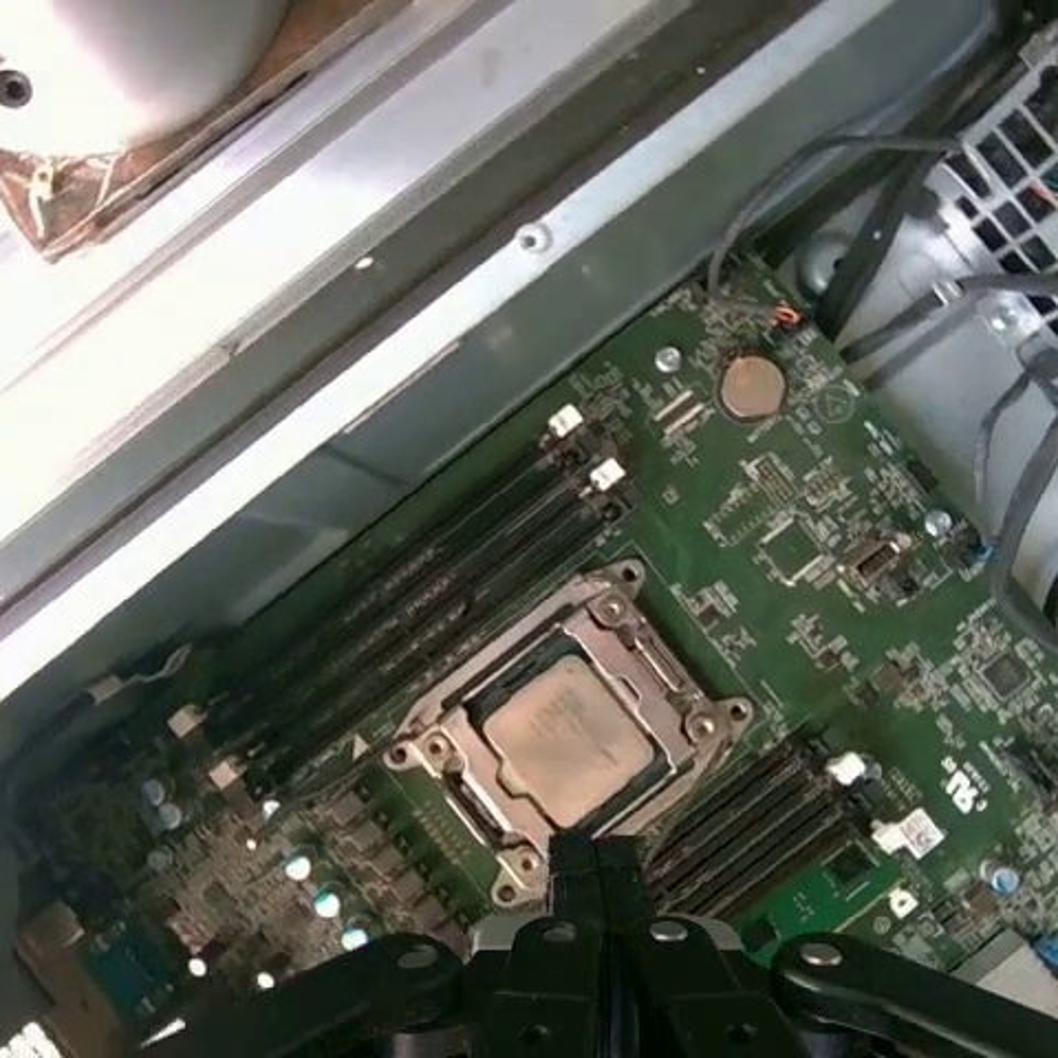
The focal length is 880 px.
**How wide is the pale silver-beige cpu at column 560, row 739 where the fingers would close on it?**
42 mm

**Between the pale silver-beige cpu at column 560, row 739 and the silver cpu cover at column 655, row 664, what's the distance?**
37 mm

